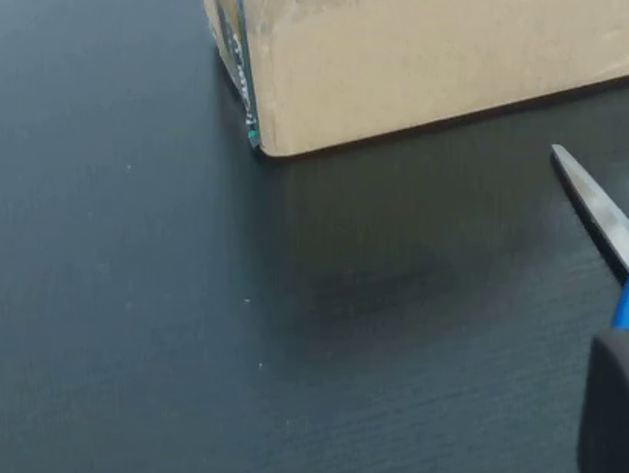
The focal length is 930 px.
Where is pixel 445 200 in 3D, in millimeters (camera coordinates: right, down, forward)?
(48, -13, 342)

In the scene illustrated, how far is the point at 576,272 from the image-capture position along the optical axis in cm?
31.2

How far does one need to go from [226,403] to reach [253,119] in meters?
0.127

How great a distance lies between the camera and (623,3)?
0.361 metres

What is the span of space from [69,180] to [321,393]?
5.68 inches

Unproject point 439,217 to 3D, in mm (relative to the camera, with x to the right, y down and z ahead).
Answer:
(45, -7, 335)

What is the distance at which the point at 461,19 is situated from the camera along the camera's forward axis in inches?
13.50

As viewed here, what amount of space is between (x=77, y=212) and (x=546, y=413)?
0.600 feet

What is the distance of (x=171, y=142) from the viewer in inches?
14.83

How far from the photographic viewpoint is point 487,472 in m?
0.259

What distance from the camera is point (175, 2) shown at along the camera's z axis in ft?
1.519

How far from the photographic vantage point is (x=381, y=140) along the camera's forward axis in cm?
37.0

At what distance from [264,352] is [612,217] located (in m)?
0.130

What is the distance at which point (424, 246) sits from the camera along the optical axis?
32.5 cm

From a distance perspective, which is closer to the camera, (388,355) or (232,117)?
(388,355)

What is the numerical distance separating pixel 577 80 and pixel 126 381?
21.9cm

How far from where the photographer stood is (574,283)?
1.012 ft

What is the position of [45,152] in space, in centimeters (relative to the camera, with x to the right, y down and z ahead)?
(-10.9, -3.4, 37.6)

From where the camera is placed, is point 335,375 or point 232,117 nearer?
point 335,375

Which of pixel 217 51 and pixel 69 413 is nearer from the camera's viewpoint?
pixel 69 413

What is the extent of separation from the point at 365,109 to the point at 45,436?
169 mm
